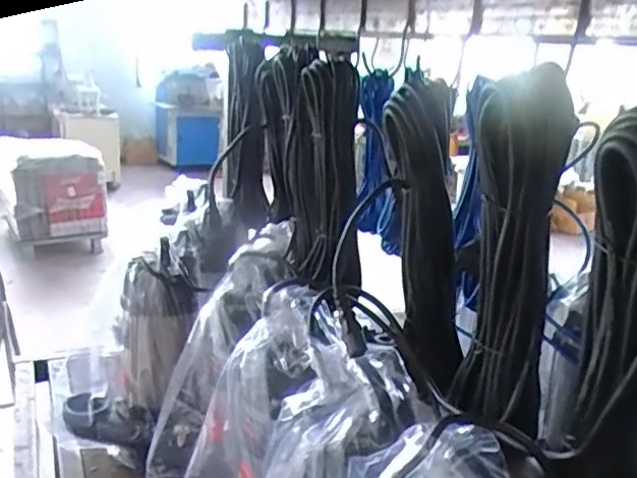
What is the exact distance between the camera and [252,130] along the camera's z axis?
42.99 inches

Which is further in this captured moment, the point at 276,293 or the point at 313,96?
the point at 313,96

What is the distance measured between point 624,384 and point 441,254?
262mm

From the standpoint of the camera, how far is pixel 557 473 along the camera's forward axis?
0.505 m

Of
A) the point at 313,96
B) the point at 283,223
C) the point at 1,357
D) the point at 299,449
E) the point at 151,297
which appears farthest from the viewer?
the point at 1,357

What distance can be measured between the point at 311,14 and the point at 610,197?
65.7 cm

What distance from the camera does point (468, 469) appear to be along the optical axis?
470 mm

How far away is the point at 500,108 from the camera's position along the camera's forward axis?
515mm

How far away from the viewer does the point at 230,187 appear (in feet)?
4.022

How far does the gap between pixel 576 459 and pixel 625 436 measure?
0.150ft

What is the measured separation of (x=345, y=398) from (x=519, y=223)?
0.249m

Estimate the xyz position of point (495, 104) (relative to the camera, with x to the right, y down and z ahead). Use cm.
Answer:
(14.3, -10.9, 51.7)

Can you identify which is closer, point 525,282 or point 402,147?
point 525,282

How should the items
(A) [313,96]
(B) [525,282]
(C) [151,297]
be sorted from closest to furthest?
1. (B) [525,282]
2. (A) [313,96]
3. (C) [151,297]

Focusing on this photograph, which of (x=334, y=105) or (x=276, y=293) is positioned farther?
(x=334, y=105)

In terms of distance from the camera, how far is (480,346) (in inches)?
23.12

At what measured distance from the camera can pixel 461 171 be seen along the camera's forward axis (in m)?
0.651

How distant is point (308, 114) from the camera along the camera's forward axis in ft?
2.971

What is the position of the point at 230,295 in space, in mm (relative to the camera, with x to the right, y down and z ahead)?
(-123, 79, 893)

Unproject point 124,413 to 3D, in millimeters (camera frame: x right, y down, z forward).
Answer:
(-322, 290, 1060)

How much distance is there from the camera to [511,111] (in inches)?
19.99

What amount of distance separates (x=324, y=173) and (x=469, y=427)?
1.562 feet

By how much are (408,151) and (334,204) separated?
27.8 centimetres
